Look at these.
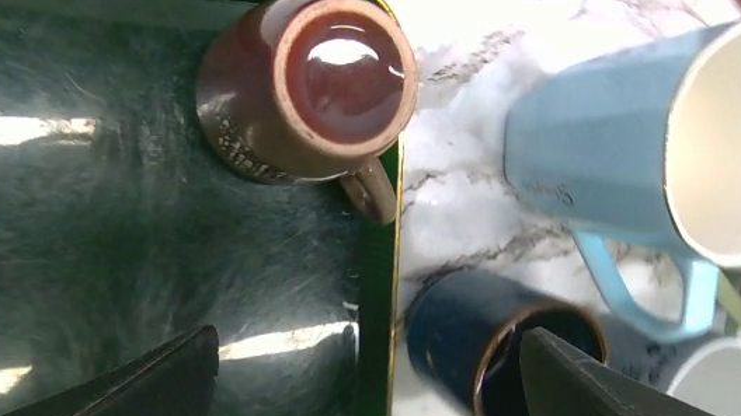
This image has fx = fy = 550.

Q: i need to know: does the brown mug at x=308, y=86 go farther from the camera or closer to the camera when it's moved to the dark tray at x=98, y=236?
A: farther
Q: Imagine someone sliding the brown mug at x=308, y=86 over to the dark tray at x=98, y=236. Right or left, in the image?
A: left
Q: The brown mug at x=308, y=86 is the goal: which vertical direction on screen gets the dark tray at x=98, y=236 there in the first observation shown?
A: up
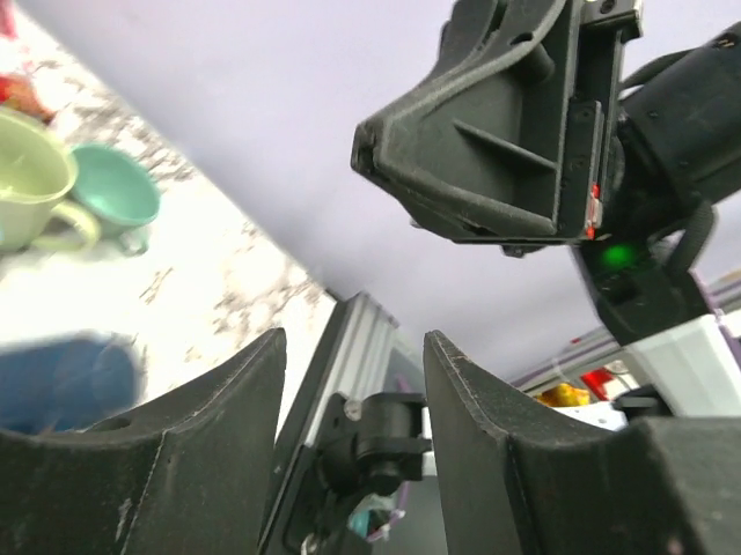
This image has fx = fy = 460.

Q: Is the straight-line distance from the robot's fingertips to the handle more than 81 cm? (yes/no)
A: no
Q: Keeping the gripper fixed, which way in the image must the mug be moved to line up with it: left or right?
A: right
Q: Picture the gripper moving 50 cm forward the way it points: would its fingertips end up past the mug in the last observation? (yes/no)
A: yes
